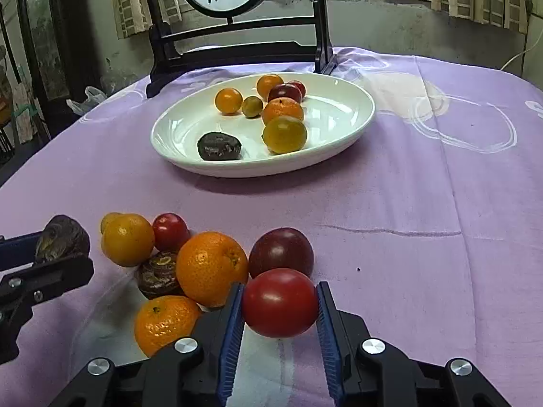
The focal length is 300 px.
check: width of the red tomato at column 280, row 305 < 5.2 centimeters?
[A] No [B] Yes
B
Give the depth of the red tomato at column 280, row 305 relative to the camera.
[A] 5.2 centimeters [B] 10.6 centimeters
B
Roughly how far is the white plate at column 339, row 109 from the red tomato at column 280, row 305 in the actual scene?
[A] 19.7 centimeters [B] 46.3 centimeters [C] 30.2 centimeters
C
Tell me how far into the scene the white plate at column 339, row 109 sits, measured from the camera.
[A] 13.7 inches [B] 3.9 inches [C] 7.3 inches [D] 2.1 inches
A
